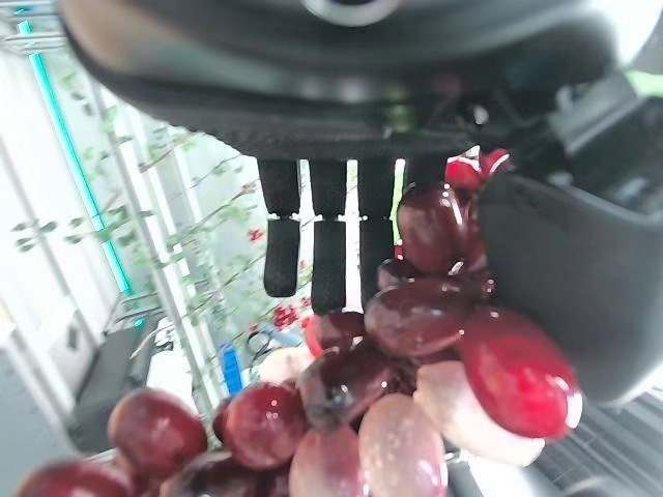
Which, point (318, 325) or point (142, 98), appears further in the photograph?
point (318, 325)

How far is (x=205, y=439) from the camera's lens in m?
0.087

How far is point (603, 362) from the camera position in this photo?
7.1cm

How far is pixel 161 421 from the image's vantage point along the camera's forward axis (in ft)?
0.264

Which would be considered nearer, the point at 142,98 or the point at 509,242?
the point at 142,98

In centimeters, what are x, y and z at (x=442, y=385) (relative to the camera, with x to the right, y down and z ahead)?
(2.2, 2.9, 7.3)

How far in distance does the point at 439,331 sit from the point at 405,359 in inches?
0.47

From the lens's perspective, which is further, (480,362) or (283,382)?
(283,382)

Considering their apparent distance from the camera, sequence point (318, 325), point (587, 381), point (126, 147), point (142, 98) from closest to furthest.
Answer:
point (142, 98)
point (587, 381)
point (318, 325)
point (126, 147)

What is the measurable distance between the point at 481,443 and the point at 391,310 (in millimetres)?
34

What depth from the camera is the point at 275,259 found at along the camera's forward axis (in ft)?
0.466

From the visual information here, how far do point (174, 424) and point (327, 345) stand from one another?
46mm

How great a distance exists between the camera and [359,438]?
80 mm

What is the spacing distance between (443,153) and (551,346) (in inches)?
2.03

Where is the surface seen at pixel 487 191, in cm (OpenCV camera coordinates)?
(3.3, -1.6, 7.5)

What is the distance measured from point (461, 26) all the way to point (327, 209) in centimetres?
10.6

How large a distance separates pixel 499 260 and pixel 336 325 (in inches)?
2.09

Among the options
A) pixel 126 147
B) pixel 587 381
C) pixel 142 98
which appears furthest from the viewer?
pixel 126 147

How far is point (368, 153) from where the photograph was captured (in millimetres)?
85

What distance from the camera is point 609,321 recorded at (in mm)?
67

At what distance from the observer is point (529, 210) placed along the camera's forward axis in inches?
2.64

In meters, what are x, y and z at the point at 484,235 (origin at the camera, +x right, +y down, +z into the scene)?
(0.035, -0.006, 0.080)

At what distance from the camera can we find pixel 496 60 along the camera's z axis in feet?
0.163
